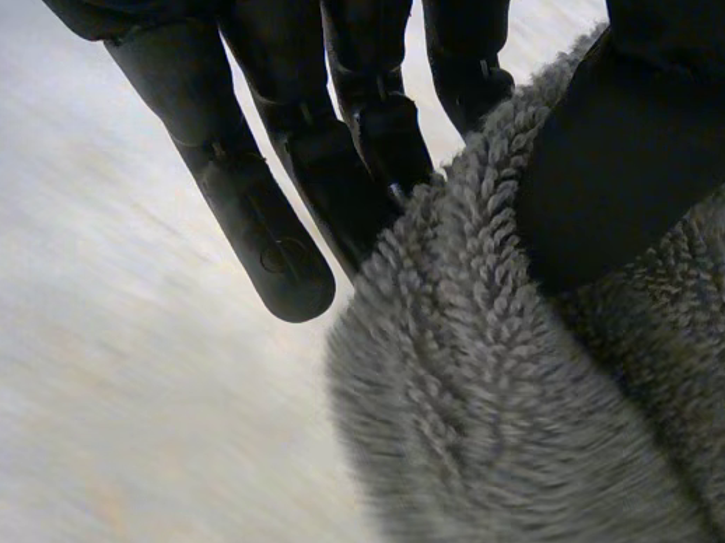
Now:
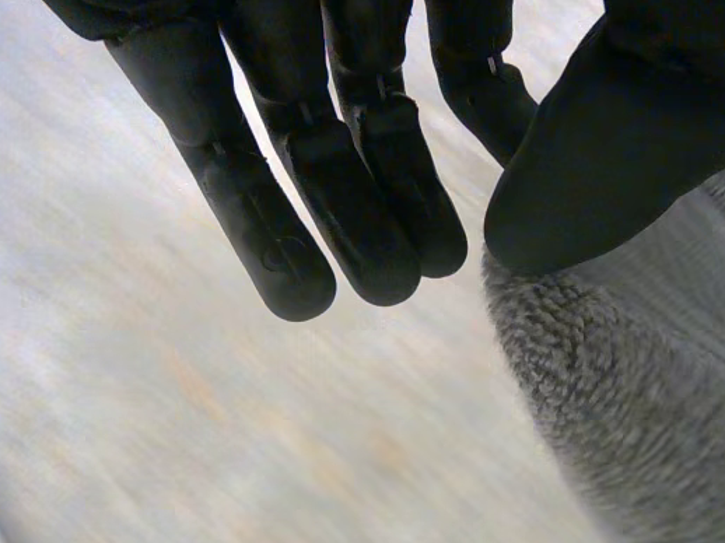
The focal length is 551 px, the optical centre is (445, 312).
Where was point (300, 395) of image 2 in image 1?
[216, 518]
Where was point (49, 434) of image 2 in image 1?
out of view
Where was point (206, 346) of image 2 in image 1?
[128, 458]
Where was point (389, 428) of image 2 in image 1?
out of view
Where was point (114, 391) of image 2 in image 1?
[18, 501]
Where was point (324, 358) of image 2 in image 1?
[246, 481]
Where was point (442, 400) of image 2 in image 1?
[362, 535]
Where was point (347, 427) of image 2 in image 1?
out of view
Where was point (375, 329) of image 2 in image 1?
[303, 454]
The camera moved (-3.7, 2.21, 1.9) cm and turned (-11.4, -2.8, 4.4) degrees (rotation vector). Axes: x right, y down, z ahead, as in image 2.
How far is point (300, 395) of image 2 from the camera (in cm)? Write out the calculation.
Match in image 1: (216, 518)
Lens distortion: small
Corrected for the turn = (216, 518) rotated by (11.4, 2.8, -4.4) degrees = (269, 412)
Disparity in x = 269 - 300 = -31 px
Pixels from centre = 269 - 445 = -176 px
Depth = (focal length × move right - pixels from centre × move ahead) / disparity = (551 × (-3.7) - (-176) × 1.9) / (-31) = (-2038.7 - (-334.4)) / (-31) = -1704.3 / (-31) = 55.0 cm
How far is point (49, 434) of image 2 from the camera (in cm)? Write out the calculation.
Match in image 1: out of view, so can't triangulate
Estimated depth ≈ 55.1 cm
